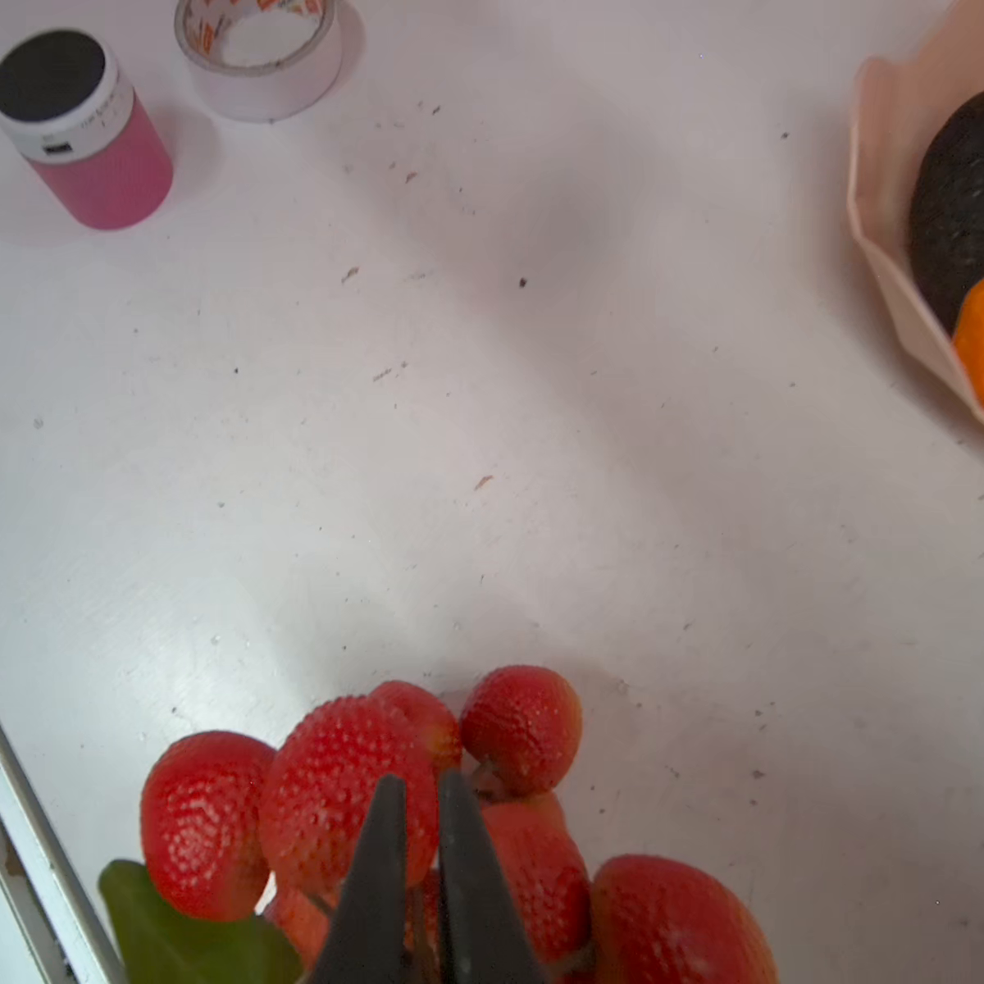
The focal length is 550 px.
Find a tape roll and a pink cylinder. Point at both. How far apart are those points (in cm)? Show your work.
Tape roll: pixel (257, 93), depth ≈ 29.9 cm
Pink cylinder: pixel (71, 114), depth ≈ 24.6 cm
Offset across the image ≈ 8.1 cm
Depth offset = 29.9 - 24.6 = 5.3 cm
Straight-line distance = √(offset across the image² + depth offset²) = √(8.1² + 5.3²) = 9.7 cm
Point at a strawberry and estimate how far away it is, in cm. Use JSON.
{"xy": [208, 869], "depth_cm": 12.4}
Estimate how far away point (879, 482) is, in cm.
23.6
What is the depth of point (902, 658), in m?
0.216
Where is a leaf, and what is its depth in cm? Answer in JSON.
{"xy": [175, 948], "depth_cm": 12.5}
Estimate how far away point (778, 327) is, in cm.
25.9
